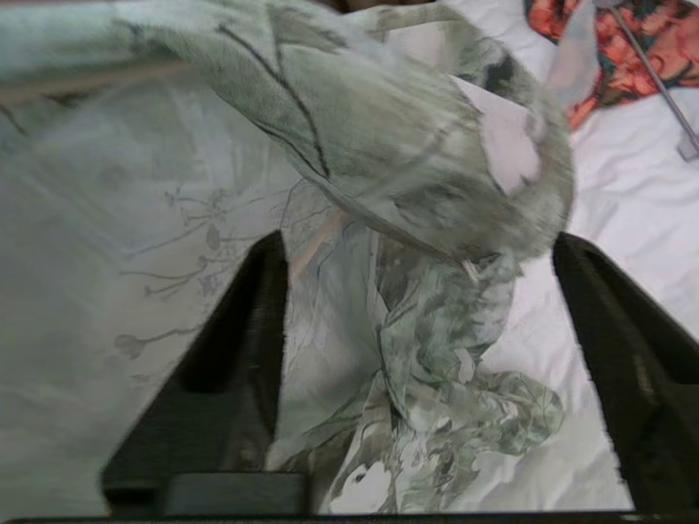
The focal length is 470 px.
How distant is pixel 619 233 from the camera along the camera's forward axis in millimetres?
650

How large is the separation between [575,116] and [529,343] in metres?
0.387

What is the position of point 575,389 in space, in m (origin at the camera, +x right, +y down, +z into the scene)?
(0.299, 0.169, 0.592)

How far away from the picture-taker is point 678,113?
26.70 inches

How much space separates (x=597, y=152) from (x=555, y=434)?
445mm

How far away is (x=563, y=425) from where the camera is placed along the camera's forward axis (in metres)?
0.569

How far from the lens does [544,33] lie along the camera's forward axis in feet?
2.742

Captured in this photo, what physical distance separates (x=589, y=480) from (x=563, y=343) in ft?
0.600

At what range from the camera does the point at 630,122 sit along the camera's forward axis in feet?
2.322

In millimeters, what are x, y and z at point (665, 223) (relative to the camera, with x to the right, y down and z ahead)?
(451, -55, 627)

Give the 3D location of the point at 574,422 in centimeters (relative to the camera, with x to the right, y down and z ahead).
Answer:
(28.3, 20.2, 56.2)

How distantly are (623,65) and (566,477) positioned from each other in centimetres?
63.7

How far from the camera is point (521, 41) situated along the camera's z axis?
86.1 cm

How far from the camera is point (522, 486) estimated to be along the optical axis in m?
0.535

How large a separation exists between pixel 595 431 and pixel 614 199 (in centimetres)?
34.3

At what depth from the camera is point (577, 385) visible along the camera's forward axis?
0.596 m

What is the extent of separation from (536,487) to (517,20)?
0.826 metres

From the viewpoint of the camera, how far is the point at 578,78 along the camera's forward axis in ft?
2.460
